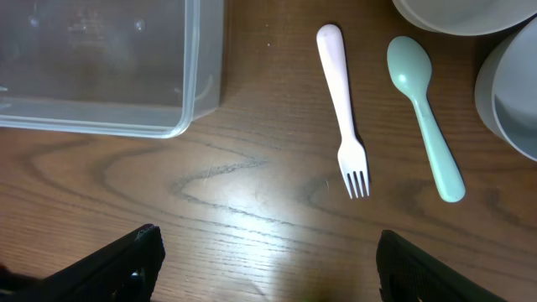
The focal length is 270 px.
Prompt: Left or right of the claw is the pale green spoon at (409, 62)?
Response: right

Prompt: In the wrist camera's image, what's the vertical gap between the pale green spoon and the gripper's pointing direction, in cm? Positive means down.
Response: -4.3

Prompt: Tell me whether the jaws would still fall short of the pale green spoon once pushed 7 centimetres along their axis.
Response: yes

